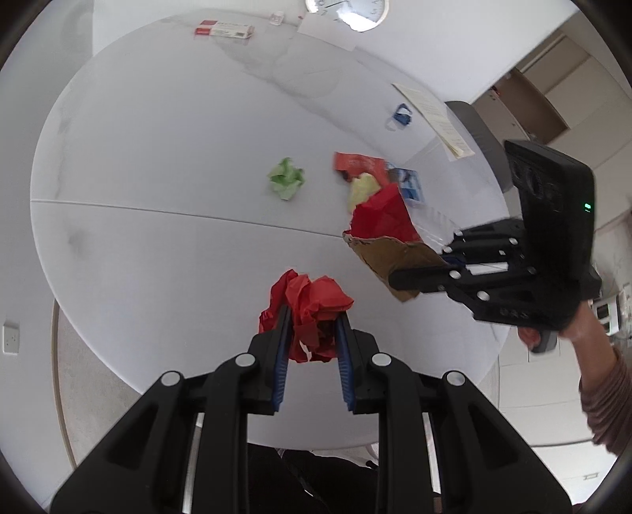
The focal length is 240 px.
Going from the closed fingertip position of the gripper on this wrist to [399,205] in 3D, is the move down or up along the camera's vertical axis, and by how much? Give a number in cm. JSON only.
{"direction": "up", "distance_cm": 7.6}

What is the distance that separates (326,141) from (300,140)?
45 millimetres

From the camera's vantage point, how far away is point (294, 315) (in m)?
0.102

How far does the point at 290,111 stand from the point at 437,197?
0.307 m

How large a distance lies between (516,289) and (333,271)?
7.23 inches

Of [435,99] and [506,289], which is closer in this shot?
[506,289]

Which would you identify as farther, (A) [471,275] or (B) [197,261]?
(B) [197,261]

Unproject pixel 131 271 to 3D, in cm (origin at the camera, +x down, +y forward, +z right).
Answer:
(1.2, 17.7, -16.3)

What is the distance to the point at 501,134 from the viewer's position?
1530 mm

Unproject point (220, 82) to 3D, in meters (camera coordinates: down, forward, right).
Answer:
(-0.284, 0.299, -0.147)

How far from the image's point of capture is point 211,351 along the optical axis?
0.187 meters

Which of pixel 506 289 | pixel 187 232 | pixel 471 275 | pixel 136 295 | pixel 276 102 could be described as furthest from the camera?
pixel 276 102

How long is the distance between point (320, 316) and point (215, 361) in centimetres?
13.2

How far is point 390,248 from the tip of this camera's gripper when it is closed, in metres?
0.077

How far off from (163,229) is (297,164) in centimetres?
17.9

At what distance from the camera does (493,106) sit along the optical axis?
1551 millimetres

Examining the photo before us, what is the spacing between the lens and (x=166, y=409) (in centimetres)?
5.0

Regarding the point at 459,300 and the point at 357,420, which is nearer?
the point at 459,300

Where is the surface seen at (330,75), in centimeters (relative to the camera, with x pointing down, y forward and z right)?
(-41.1, 43.6, 4.4)

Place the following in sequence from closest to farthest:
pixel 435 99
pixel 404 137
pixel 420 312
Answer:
1. pixel 420 312
2. pixel 404 137
3. pixel 435 99

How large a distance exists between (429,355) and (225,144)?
374 millimetres

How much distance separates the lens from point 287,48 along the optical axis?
0.425m

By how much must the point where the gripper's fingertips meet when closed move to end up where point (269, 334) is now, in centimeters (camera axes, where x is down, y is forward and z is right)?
(-0.4, -3.5, -1.7)

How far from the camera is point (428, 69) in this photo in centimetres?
67.4

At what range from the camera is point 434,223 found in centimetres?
37.7

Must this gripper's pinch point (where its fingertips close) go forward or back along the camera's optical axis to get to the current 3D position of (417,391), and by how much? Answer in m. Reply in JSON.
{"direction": "back", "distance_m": 0.072}

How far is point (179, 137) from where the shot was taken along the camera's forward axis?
9.41 inches
